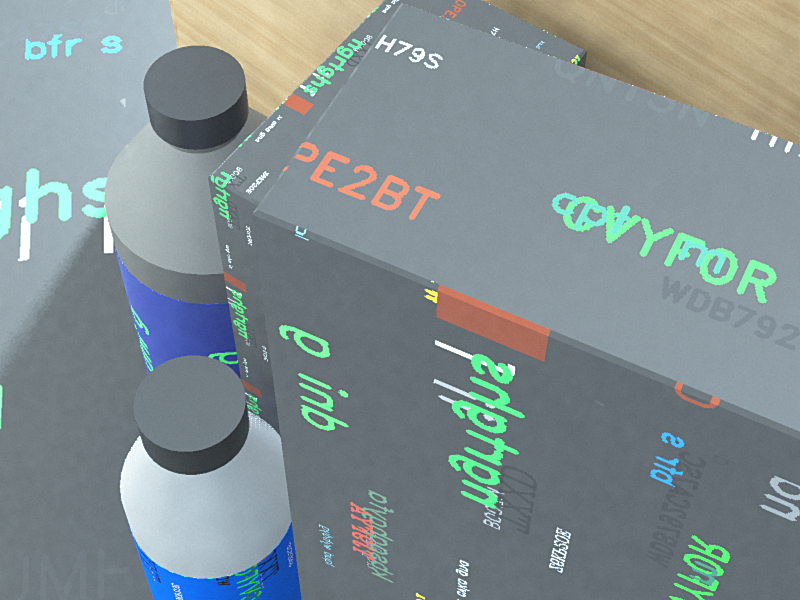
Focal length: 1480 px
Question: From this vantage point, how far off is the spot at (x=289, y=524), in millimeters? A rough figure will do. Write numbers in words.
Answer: four hundred forty millimetres

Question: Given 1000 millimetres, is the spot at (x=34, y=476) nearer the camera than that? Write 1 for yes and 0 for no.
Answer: 1

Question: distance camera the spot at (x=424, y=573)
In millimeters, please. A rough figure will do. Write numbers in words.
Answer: three hundred twenty-nine millimetres

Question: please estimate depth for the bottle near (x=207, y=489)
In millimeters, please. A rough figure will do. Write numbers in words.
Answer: four hundred seven millimetres

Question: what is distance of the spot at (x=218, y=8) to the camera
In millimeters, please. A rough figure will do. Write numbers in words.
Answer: five hundred eighty-two millimetres

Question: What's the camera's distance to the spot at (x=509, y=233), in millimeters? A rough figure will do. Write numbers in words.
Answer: two hundred forty-four millimetres

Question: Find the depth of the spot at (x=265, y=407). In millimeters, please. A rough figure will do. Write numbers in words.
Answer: four hundred eighty-four millimetres

